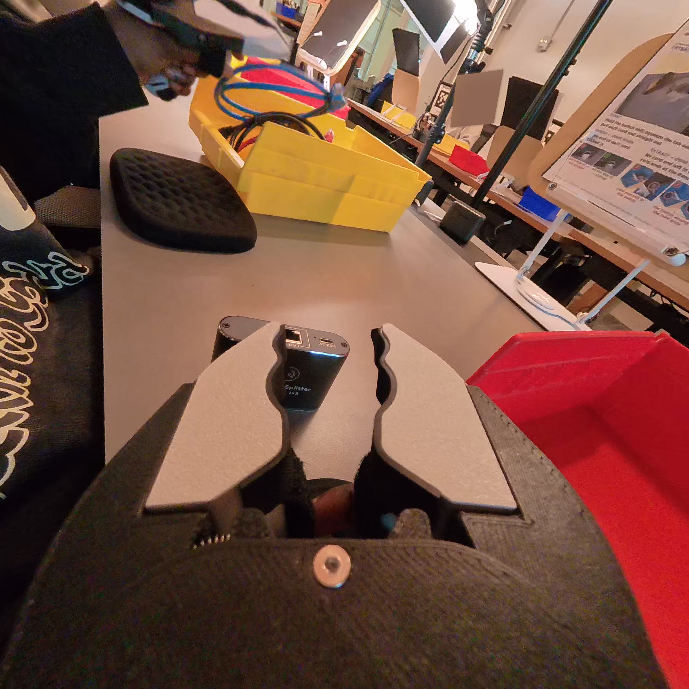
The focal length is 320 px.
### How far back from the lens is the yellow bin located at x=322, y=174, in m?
0.394 m.

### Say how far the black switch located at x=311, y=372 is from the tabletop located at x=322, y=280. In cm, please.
17.8 cm.

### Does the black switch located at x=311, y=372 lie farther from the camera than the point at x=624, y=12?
No.

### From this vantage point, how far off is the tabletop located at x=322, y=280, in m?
0.344 m.

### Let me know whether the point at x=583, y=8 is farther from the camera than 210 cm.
Yes.

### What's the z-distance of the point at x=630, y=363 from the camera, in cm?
33.8 cm.

